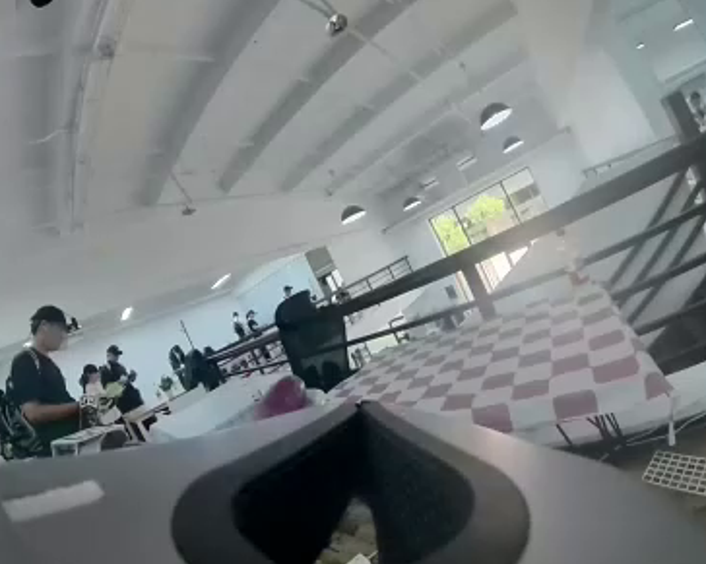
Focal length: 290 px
Depth check: which is nearer the camera, the surface at column 417, row 159 or the table at column 540, row 357?
A: the table at column 540, row 357
B: the surface at column 417, row 159
-> A
Estimate depth: the surface at column 328, row 134.
A: 36.94m
B: 4.91m
C: 18.86m
D: 9.63m
-> B
Where along the depth axis is the surface at column 443, row 43, counting from the camera?
A: 3.52m
B: 1.71m
-> A
What's nearer the camera in this picture, the surface at column 584, row 299 or the surface at column 344, row 280?
A: the surface at column 584, row 299
B: the surface at column 344, row 280
-> A
How far is the surface at column 435, row 6 from me, looking through this camera?
A: 2.78m
B: 1.74m
-> A
What's the range from the camera to the surface at column 132, row 175?
A: 3.48m
B: 2.11m
-> A
I'd like to know the distance between the surface at column 328, row 134 and the table at column 540, row 357.
A: 5.20m
B: 11.25m
-> A
